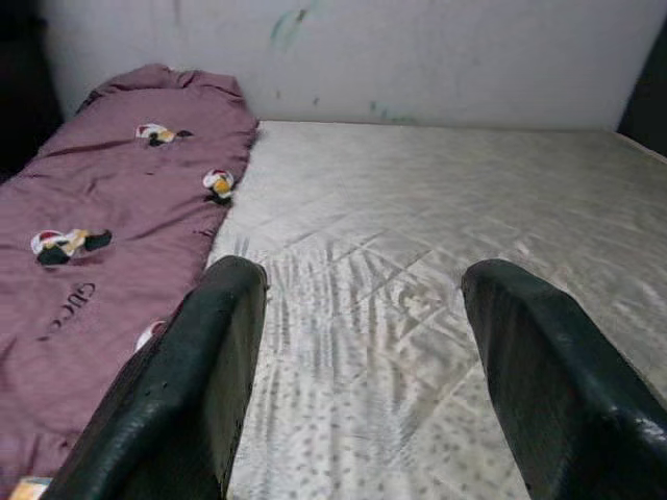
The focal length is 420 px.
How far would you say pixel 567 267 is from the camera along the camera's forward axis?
0.76 metres

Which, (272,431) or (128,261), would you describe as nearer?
(272,431)

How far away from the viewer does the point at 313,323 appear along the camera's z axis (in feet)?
2.00

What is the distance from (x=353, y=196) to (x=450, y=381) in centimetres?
50.3

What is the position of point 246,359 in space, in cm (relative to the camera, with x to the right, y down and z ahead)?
(-1.7, 2.3, 8.6)

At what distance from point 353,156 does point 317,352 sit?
68.8 centimetres

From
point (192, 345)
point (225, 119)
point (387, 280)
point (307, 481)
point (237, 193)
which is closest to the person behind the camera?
point (192, 345)

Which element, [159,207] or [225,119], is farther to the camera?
[225,119]

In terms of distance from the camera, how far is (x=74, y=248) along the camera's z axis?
681 mm

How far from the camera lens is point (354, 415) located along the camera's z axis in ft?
1.60

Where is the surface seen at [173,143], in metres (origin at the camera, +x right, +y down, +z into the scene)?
(-0.395, -0.255, 1.060)

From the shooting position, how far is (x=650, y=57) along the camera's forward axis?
4.279ft

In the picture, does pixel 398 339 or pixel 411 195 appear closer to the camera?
pixel 398 339

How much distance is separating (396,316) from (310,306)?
0.421ft

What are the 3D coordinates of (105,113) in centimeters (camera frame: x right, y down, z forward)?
(-58.6, -34.4, 110.4)

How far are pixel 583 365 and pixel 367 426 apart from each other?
1.489 feet

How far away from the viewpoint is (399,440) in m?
0.47

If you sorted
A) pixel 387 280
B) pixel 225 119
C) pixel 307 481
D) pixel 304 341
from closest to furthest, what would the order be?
pixel 307 481
pixel 304 341
pixel 387 280
pixel 225 119

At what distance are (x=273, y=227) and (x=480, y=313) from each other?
739 millimetres

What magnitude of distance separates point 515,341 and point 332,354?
0.50m

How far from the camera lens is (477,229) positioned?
852 millimetres

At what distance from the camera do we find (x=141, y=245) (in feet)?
2.31

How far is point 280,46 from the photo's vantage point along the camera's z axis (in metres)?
1.26
